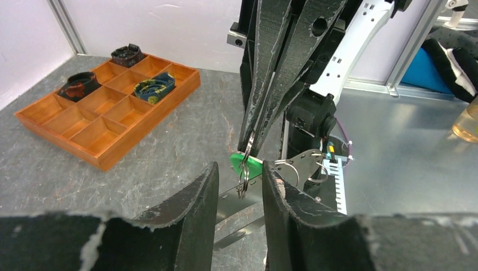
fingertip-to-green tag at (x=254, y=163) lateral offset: Right: 0.9cm.
